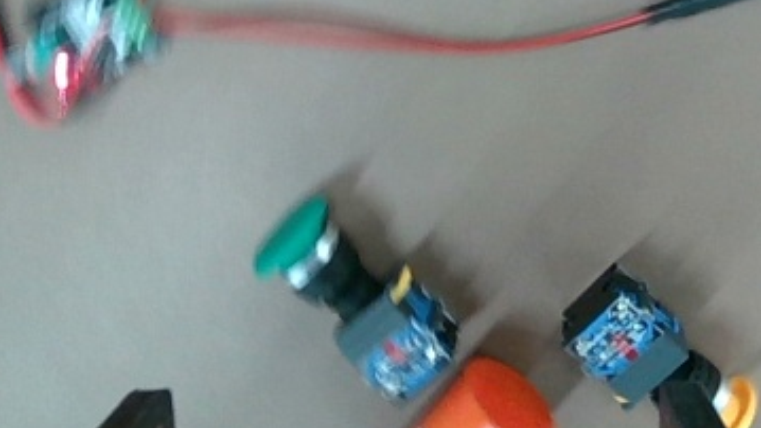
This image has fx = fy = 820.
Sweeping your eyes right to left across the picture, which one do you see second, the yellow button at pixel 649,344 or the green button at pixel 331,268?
the green button

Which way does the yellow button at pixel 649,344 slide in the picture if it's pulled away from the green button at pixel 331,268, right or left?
right

